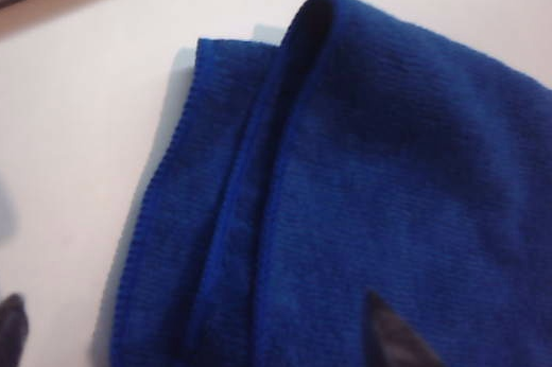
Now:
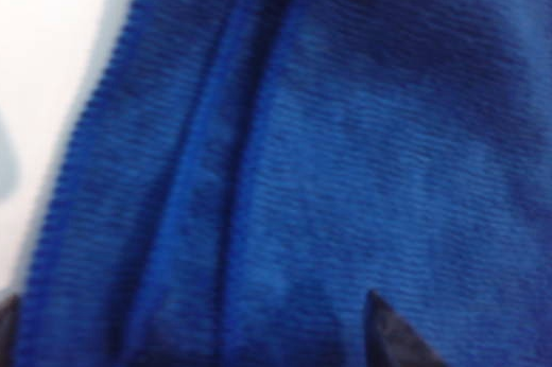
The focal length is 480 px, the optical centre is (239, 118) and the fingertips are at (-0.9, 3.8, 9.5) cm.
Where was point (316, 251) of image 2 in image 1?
[322, 283]
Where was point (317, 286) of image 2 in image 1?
[324, 310]
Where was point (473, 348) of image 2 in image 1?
out of view
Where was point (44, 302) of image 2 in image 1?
[127, 313]
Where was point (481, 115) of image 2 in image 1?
[450, 179]
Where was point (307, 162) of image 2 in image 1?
[313, 215]
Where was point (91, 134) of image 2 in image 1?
[158, 193]
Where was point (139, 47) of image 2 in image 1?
[190, 132]
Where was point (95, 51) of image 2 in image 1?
[158, 135]
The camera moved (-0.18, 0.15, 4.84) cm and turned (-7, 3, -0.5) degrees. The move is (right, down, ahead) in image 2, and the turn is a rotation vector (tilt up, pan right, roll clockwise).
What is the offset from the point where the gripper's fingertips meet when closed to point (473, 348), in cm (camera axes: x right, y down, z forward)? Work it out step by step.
Same point in image 1: out of view, so can't triangulate
Depth by eye: about 13.1 cm
Right of the camera = (x - centre x) * depth / focal length = (473 - 239) * 13.1 / 480 = 6.4 cm
Down from the camera = (y - centre y) * depth / focal length = (348 - 118) * 13.1 / 480 = 6.3 cm
From the fingertips = (right, down, depth) - fingertips = (6.4, 6.3, 13.1) - (-0.9, 3.8, 9.5) = (7.3, 2.5, 3.6) cm
If I closed now, would that point be between the fingertips? no
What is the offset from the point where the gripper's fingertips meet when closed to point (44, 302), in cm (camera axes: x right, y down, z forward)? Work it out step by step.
Same point in image 1: (127, 313)
Lens distortion: small
With the camera's turn undone = (127, 313) rotated by (7, -3, 0.5) degrees = (104, 249)
Parallax in x = 104 - 44 = 60 px
Pixels from centre = 104 - 239 = -135 px
Depth = (focal length * move right - pixels from centre * move ahead) / parallax = (480 * (-0.18) - (-135) * 4.84) / 60 = (-86.4 - (-653.4)) / 60 = 567 / 60 = 9.4 cm
Right of the camera = (x - centre x) * depth / focal length = (44 - 239) * 9.4 / 480 = -3.8 cm
Down from the camera = (y - centre y) * depth / focal length = (302 - 118) * 9.4 / 480 = 3.6 cm
From the fingertips = (right, down, depth) - fingertips = (-3.8, 3.6, 9.4) - (-0.9, 3.8, 9.5) = (-2.9, -0.2, -0.1) cm
If I closed now, would that point be between the fingertips? maybe
